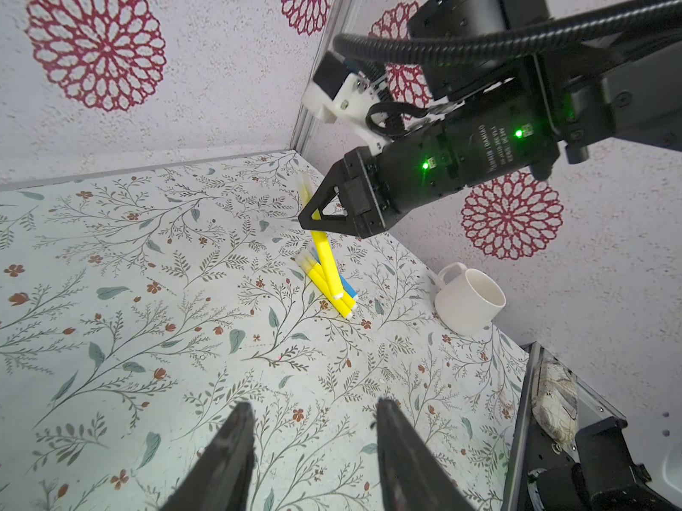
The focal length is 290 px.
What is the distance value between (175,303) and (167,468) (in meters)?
0.167

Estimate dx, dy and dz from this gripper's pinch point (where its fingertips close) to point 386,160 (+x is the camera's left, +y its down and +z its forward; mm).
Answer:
(-43, -123, 144)

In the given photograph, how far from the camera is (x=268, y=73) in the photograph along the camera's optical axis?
0.608 m

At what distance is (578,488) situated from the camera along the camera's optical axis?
0.358m

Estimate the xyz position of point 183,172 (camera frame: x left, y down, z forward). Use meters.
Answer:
(0.297, -0.146, 0.520)

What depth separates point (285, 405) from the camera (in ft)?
1.083

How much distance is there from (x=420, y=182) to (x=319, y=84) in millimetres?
117

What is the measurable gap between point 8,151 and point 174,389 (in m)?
0.394

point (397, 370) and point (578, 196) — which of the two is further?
point (578, 196)

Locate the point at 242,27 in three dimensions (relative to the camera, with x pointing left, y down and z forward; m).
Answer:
(0.180, -0.388, 0.506)

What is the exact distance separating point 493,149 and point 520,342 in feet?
2.007

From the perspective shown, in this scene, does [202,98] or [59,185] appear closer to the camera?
[59,185]

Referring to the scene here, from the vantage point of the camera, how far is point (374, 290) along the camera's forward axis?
20.69 inches

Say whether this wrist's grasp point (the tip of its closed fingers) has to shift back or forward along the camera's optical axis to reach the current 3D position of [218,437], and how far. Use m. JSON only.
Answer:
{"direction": "back", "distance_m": 0.027}

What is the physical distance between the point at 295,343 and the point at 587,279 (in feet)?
1.832

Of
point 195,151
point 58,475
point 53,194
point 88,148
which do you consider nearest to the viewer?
point 58,475

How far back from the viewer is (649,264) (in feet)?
1.683

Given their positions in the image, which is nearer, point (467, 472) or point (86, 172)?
point (467, 472)

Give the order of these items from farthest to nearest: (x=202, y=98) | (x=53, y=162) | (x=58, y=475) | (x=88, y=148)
(x=202, y=98), (x=88, y=148), (x=53, y=162), (x=58, y=475)

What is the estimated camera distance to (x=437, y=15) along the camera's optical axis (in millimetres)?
181

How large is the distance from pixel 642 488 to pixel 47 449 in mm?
542

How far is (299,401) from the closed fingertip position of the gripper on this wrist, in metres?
0.273

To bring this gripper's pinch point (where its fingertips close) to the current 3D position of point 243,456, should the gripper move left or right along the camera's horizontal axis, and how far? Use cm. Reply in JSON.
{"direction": "left", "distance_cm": 1.9}

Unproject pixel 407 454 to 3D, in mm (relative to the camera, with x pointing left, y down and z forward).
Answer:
(-16, 45, 71)

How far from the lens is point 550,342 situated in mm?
639

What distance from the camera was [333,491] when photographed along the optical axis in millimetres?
296

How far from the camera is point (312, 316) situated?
0.428m
